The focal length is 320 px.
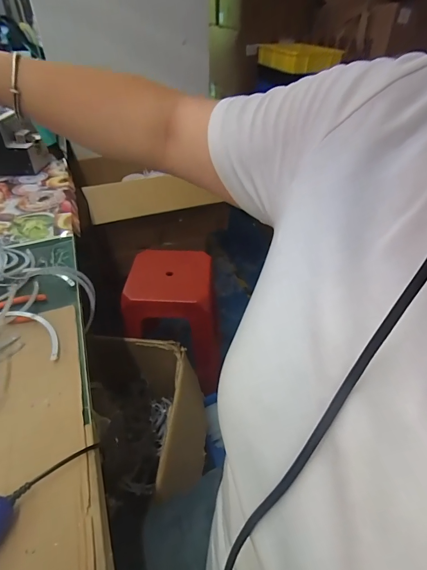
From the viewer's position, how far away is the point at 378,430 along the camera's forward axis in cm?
14.8

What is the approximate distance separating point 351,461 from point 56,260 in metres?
0.61

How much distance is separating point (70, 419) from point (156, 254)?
763mm

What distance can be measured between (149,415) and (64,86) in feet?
2.54

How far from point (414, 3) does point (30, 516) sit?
1.91 metres

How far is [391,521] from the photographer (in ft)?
0.45

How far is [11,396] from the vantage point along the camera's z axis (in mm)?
401

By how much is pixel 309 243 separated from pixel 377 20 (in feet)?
5.43

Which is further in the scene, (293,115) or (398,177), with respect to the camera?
(293,115)

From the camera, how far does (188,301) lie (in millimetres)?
954

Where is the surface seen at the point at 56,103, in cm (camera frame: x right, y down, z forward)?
(-15.4, -17.8, 31.4)

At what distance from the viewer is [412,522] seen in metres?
0.13

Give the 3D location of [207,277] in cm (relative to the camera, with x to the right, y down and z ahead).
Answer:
(-1.8, -2.3, 102.4)

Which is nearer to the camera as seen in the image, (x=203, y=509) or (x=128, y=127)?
(x=128, y=127)

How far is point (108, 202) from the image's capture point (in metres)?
1.16

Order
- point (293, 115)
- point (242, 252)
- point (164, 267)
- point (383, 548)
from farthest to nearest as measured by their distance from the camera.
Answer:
point (242, 252), point (164, 267), point (293, 115), point (383, 548)

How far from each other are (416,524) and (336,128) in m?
0.22

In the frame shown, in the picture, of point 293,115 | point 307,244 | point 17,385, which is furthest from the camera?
point 17,385

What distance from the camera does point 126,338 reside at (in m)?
0.91

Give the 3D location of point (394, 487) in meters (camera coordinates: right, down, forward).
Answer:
(0.079, 0.089, 0.140)

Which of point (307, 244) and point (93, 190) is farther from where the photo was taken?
point (93, 190)

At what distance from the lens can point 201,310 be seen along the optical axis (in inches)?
37.96

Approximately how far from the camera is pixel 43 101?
0.31 meters
